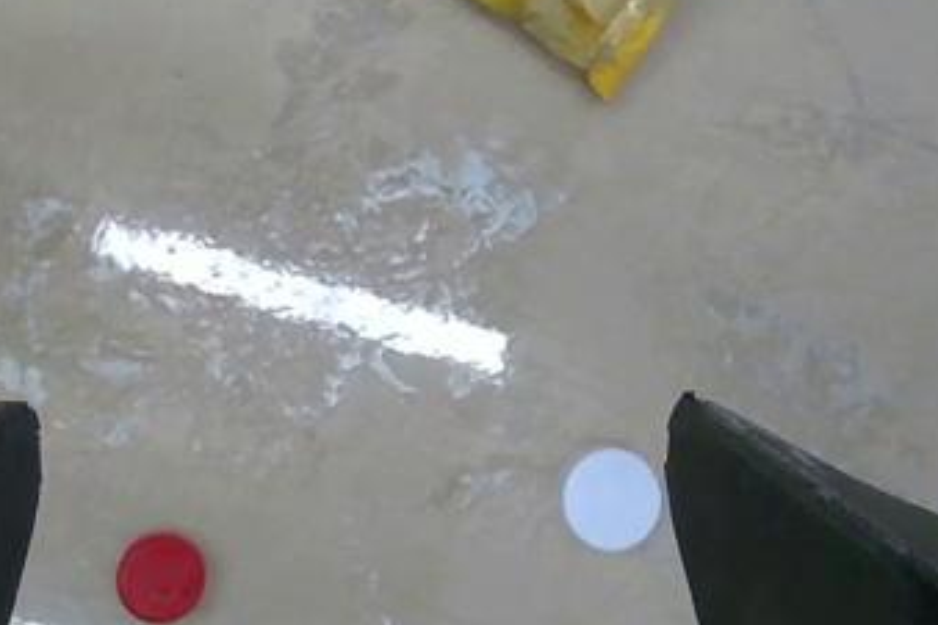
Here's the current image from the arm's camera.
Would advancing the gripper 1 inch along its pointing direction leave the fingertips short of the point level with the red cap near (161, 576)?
yes
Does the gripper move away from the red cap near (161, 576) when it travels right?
yes
